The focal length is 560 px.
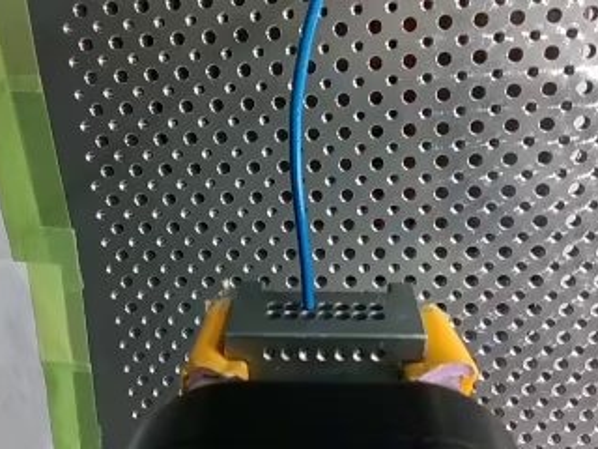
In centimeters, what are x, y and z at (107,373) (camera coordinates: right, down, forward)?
(-14.6, 11.3, 43.2)

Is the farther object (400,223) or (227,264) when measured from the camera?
(227,264)

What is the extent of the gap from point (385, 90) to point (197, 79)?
4.62 inches

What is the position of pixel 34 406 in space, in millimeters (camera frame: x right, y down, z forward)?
(-211, 145, 454)

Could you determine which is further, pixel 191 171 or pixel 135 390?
pixel 135 390

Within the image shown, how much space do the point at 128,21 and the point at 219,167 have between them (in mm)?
103

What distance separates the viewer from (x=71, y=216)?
15.66 inches

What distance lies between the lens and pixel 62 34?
0.362 metres

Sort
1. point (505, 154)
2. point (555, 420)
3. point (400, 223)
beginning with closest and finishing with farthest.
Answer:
point (505, 154) < point (400, 223) < point (555, 420)

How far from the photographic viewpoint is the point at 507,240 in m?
0.356

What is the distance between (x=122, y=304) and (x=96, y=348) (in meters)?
0.046

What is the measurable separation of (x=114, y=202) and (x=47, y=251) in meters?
0.065

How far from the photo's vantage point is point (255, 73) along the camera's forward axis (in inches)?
13.78

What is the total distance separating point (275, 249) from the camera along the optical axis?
0.382 meters

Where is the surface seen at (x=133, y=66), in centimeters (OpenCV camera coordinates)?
(-10.3, -9.9, 36.1)

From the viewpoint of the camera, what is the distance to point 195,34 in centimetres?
34.9

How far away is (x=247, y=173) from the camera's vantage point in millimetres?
369

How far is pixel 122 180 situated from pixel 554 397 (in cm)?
33.1

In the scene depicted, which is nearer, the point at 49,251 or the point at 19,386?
the point at 49,251

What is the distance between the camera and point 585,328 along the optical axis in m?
0.365

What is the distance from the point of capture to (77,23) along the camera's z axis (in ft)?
1.176

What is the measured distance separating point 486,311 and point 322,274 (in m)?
0.113

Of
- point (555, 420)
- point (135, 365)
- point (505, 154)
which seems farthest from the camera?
point (135, 365)
